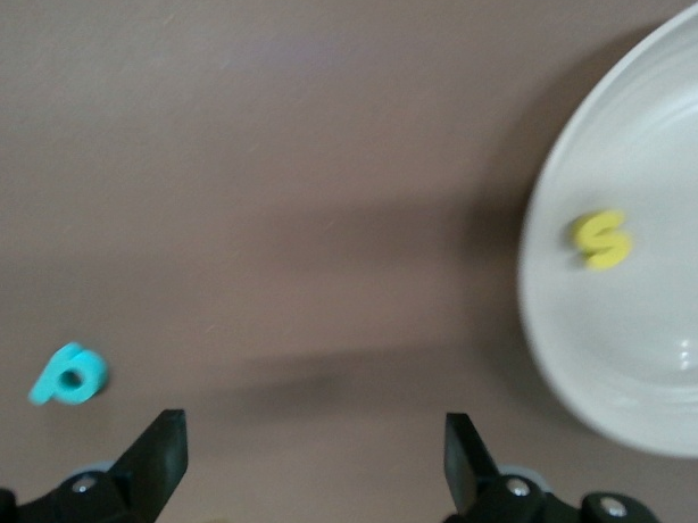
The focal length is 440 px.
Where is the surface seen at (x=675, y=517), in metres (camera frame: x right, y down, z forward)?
(0.181, 0.142, 0.242)

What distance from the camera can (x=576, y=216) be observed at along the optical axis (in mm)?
190

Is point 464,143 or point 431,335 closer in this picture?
point 464,143

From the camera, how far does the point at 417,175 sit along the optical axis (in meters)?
0.19

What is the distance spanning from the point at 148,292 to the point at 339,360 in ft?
0.31

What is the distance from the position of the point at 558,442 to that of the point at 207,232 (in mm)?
205

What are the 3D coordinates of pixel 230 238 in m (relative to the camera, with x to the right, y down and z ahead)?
(-0.053, -0.010, 0.195)

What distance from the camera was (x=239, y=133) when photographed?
183 millimetres

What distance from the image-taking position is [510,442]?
22.7 cm

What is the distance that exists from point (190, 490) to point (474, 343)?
0.17 meters

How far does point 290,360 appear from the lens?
21.2cm

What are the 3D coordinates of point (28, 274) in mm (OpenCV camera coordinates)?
(-146, 6, 198)

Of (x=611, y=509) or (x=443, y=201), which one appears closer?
(x=611, y=509)

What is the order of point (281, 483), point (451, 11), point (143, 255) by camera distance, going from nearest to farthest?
point (451, 11) < point (143, 255) < point (281, 483)

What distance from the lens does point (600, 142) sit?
18.1 centimetres

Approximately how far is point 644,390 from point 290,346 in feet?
0.56

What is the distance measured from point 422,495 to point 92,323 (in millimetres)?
189

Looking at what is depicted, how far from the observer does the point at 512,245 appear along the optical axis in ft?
0.65

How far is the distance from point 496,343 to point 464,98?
11.3 centimetres

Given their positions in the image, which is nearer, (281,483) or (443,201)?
(443,201)

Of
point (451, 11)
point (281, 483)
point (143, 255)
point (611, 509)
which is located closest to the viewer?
point (611, 509)

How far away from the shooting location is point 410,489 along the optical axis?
0.23 m

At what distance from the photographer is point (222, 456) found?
8.90 inches
